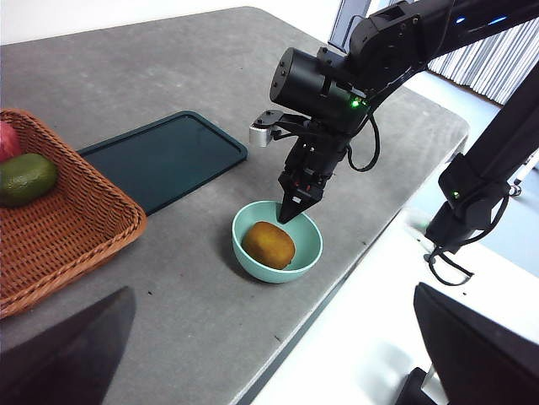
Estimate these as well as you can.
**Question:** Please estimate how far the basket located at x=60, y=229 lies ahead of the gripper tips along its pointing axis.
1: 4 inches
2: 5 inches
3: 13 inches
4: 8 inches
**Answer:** 3

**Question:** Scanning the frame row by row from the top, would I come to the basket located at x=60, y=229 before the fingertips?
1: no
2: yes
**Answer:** 2

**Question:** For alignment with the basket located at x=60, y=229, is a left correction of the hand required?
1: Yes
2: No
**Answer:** 1

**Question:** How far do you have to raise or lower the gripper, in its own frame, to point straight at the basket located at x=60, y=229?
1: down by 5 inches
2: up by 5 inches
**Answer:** 1

